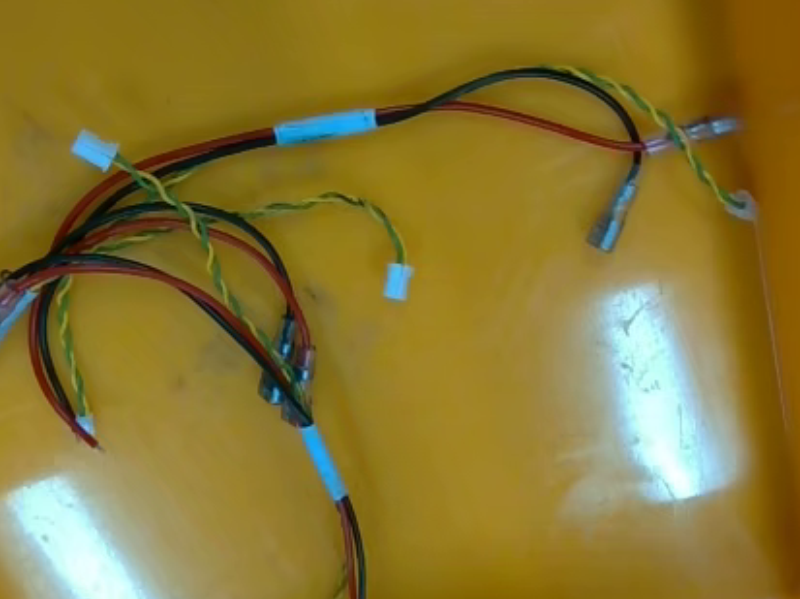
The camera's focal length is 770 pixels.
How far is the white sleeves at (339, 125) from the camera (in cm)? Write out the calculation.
Actual span ~ 2.2 cm
Opposite edges: (276, 135), (374, 120)
Span in the image = sqrt((374 - 276)**2 + (135 - 120)**2) = 99 px
Depth = focal length * actual span / span in the image = 770 * 2.2 / 99 = 17.1 cm
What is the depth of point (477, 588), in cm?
22.3
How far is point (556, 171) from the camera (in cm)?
17.9
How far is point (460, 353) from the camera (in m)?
0.194
